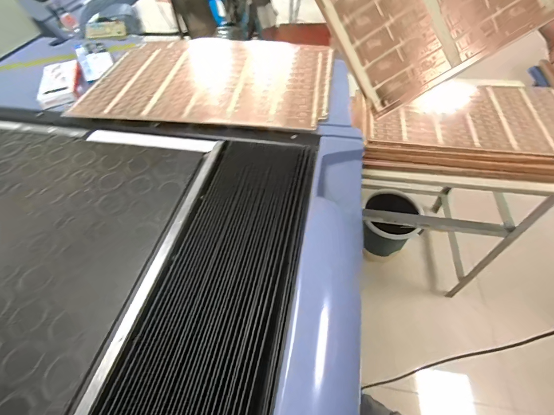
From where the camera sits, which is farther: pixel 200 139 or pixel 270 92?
pixel 270 92

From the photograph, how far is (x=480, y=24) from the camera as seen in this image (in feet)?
0.904

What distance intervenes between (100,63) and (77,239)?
1.684ft

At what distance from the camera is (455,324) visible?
4.073 ft

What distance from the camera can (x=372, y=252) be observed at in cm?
134.0

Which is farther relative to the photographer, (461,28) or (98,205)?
(98,205)

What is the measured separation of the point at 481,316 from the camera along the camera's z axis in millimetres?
1218

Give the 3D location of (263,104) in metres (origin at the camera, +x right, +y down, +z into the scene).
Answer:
(-0.028, -0.207, 0.573)

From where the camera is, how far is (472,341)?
1.206m

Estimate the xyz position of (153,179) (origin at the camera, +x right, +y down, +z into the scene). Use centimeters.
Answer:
(-20.9, -4.7, 48.6)

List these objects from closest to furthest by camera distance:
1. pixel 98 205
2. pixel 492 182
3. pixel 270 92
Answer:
pixel 98 205 < pixel 270 92 < pixel 492 182

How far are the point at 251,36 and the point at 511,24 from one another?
6.829 feet

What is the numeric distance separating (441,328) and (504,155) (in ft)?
2.898

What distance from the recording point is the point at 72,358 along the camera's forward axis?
0.322m

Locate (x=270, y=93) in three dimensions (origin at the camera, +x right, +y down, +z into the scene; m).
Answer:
(-0.014, -0.236, 0.594)

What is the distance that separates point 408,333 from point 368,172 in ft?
2.944

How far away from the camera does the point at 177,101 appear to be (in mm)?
583

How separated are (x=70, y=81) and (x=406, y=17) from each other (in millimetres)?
699

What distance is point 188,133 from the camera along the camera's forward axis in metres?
0.534

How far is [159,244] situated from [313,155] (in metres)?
0.286

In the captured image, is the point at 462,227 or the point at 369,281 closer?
the point at 462,227

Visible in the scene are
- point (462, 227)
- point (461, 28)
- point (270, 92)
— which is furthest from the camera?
point (462, 227)

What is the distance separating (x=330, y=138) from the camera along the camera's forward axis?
0.518 metres
